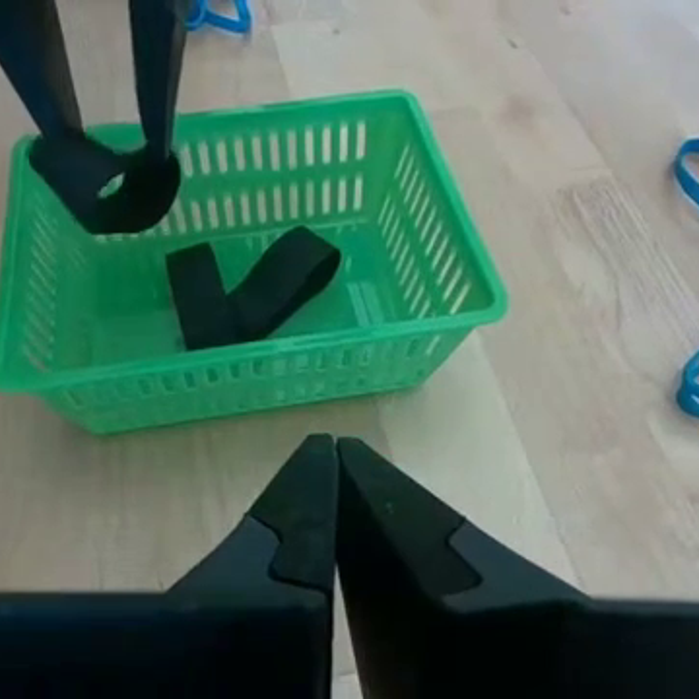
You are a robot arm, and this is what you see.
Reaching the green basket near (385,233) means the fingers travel 3.2 cm to the right, 1.0 cm up and 16.6 cm forward.
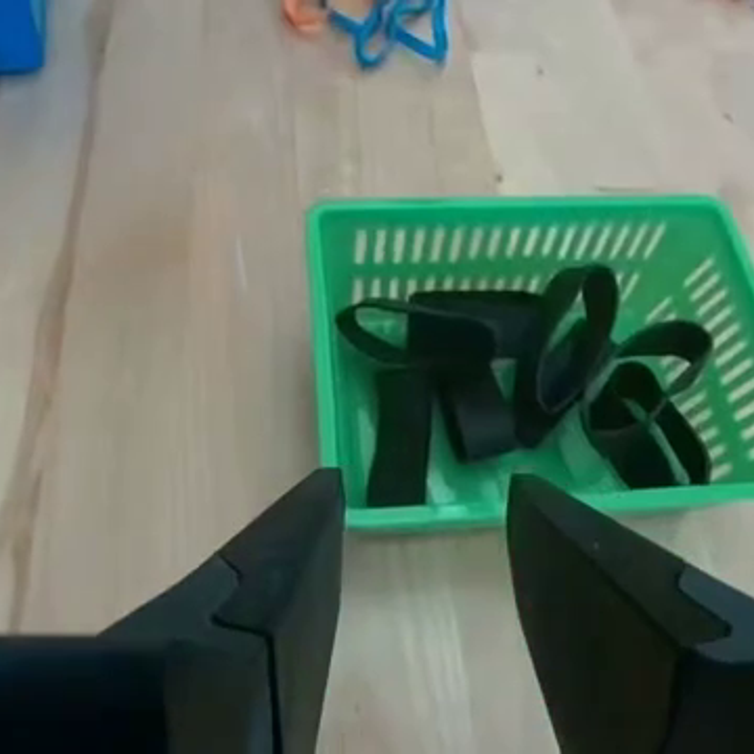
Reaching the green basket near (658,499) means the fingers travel 6.9 cm to the right, 4.1 cm down and 6.8 cm forward.
